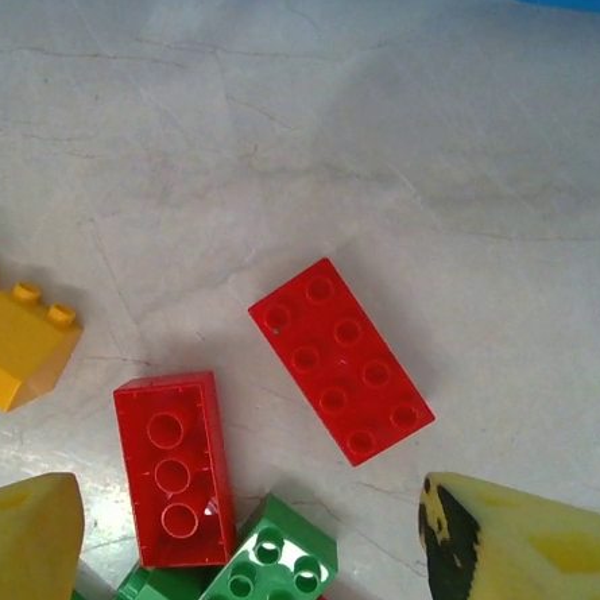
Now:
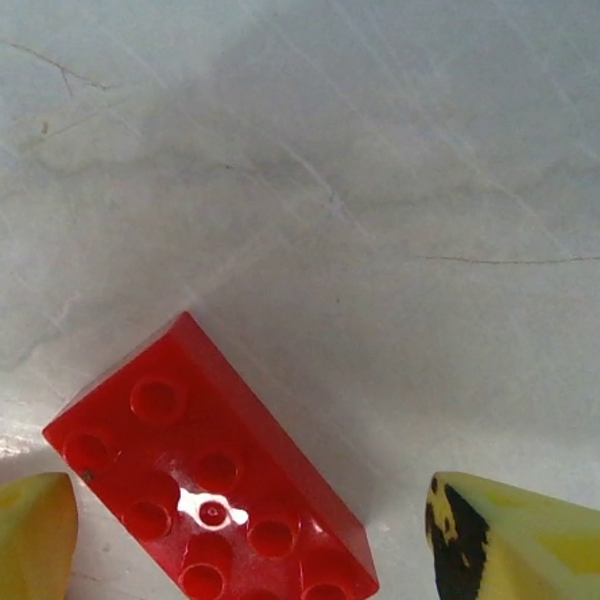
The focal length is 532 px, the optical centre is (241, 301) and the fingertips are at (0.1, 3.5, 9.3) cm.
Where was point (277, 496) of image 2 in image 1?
[379, 352]
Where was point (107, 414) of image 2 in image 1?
[290, 297]
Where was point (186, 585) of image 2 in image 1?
[323, 401]
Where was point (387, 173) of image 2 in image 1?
[449, 183]
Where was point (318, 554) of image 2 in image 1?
[401, 389]
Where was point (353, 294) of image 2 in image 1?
[426, 252]
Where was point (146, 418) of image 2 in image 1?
[312, 299]
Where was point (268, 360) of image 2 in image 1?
[373, 290]
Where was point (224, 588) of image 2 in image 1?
[345, 404]
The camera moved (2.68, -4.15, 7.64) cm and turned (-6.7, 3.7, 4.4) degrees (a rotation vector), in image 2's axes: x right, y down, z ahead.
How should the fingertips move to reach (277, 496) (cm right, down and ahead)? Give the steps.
Same point in image 1: (379, 352)
Lens distortion: small
With the camera's turn undone = (379, 352) rotated by (6.7, -3.7, -4.4) degrees = (344, 280)
Disparity in y = 280 - 496 = -216 px
Pixels from centre = 280 - 301 = -21 px
Depth = (focal length * move down - pixels from centre * move ahead) / disparity = (532 * (-4.15) - (-21) * 7.64) / (-216) = (-2207.8 - (-160.44)) / (-216) = -2047.36 / (-216) = 9.5 cm
Right of the camera = (x - centre x) * depth / focal length = (277 - 241) * 9.5 / 532 = 0.6 cm
Down from the camera = (y - centre y) * depth / focal length = (496 - 301) * 9.5 / 532 = 3.5 cm
From the fingertips = (right, down, depth) - fingertips = (0.6, 3.5, 9.5) - (0.1, 3.5, 9.3) = (0.5, 0.0, 0.2) cm
Would closing now pinch that exact spot? yes
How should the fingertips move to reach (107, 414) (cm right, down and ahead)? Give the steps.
Same point in image 1: (290, 297)
Lens distortion: small
With the camera's turn undone = (290, 297) rotated by (6.7, -3.7, -4.4) degrees = (253, 232)
Disparity in y = 232 - 414 = -182 px
Pixels from centre = 232 - 301 = -69 px
Depth = (focal length * move down - pixels from centre * move ahead) / disparity = (532 * (-4.15) - (-69) * 7.64) / (-182) = (-2207.8 - (-527.16)) / (-182) = -1680.64 / (-182) = 9.2 cm
Right of the camera = (x - centre x) * depth / focal length = (107 - 241) * 9.2 / 532 = -2.3 cm
Down from the camera = (y - centre y) * depth / focal length = (414 - 301) * 9.2 / 532 = 2.0 cm
From the fingertips = (right, down, depth) - fingertips = (-2.3, 2.0, 9.2) - (0.1, 3.5, 9.3) = (-2.4, -1.5, -0.1) cm
Would closing now pinch that exact spot? maybe
